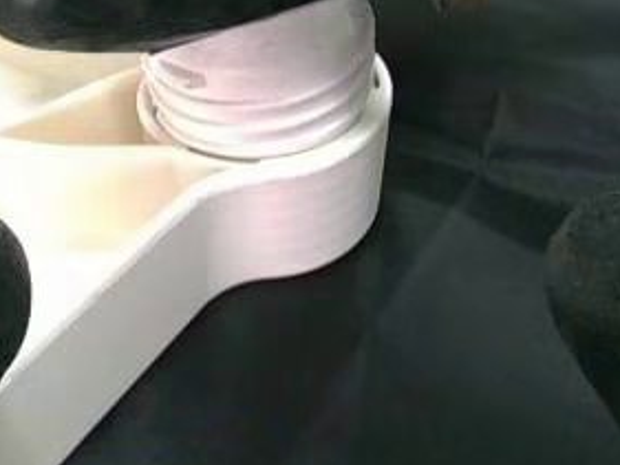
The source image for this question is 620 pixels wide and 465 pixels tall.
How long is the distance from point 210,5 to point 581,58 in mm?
185

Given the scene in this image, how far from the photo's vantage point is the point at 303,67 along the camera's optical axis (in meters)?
0.180

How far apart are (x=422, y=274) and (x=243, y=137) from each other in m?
0.067

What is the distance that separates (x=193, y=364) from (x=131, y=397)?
0.054 feet

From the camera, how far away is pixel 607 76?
0.915 feet

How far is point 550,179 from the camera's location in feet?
0.833

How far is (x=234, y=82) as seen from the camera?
7.13 inches

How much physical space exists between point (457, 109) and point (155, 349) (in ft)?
0.407

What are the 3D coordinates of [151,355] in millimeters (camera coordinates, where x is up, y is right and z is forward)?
(-28, -37, 205)

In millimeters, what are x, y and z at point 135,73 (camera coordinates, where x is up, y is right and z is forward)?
(37, -41, 207)

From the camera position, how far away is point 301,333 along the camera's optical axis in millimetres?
220

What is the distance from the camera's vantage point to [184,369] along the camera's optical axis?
214 millimetres

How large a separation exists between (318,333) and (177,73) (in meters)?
0.074

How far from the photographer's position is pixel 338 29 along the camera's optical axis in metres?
0.179

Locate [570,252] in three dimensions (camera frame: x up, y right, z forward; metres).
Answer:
(-0.002, 0.028, 0.103)

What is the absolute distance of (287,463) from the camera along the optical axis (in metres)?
0.199

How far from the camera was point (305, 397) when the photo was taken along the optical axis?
0.209 metres
